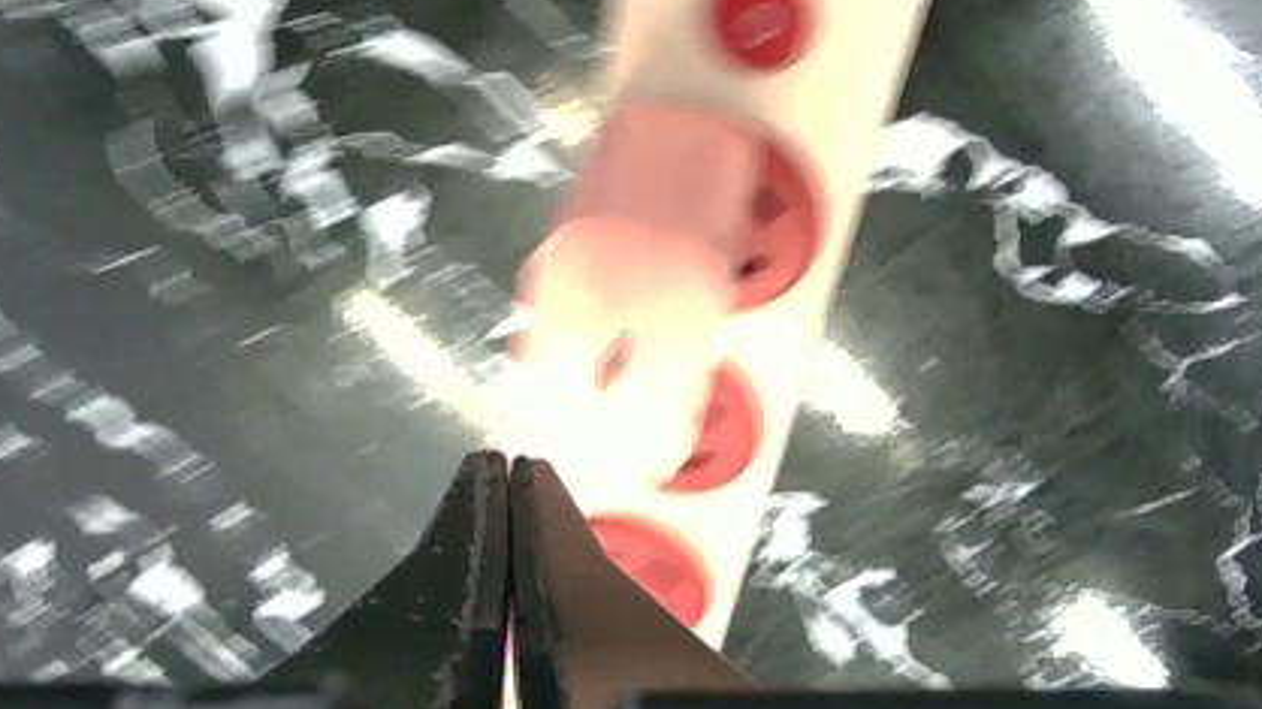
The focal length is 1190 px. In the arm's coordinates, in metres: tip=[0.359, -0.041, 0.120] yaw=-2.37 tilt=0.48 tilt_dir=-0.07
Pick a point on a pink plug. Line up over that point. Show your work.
Pink plug: pixel (635, 276)
Going straight down, the gripper lands at: (597, 327)
Gap right in the image: about 0.006 m
Gap up in the image: about 0.009 m
Image right, in the arm's axes = (cos(yaw), sin(yaw)) = (cos(-2.37), sin(-2.37)) = (-0.717, -0.697)
Image up, in the arm's axes = (-sin(yaw), cos(yaw)) = (0.697, -0.717)
Move = gap right * image right + gap up * image up = 0.006 * (-0.717, -0.697) + 0.009 * (0.697, -0.717) = (0.002, -0.011) m
Goal = tip + move = (0.359, -0.041) + (0.002, -0.011) = (0.361, -0.052) m
Distance to move = sqrt(0.002^2 + (-0.011)^2) = 0.011 m
Lined up to begin with (within 0.02 m)? 0.011 < 0.02, so yes
